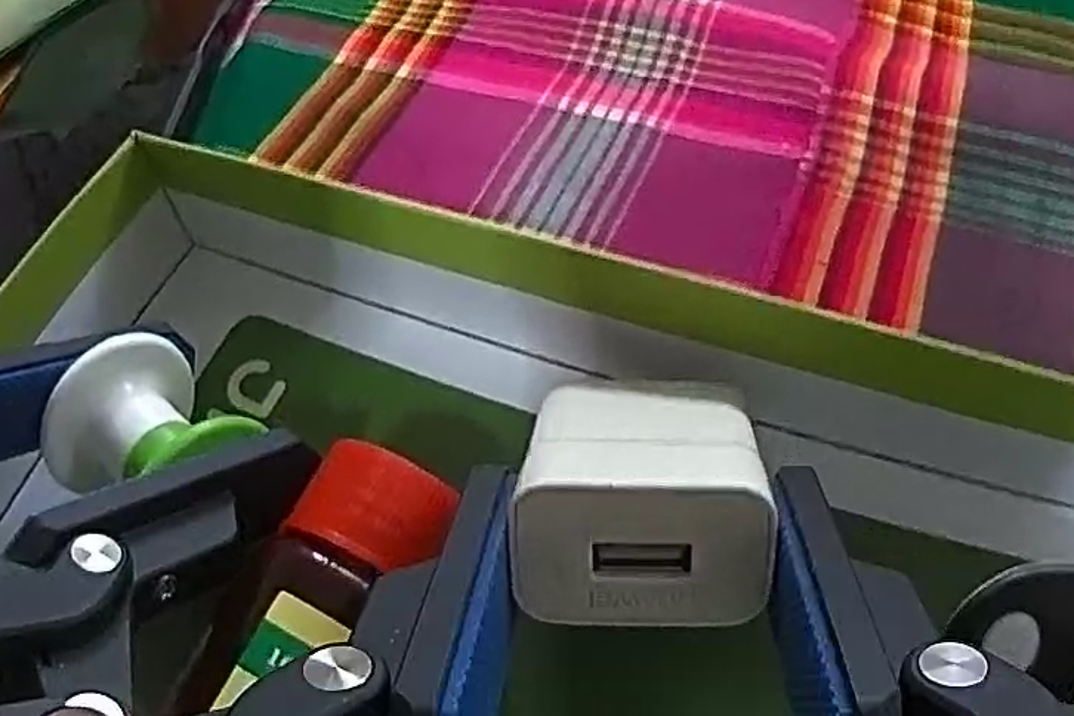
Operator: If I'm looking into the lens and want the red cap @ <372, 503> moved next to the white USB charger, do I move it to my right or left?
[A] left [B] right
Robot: [A] left
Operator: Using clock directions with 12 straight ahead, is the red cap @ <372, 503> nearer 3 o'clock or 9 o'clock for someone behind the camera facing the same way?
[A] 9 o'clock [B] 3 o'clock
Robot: [A] 9 o'clock
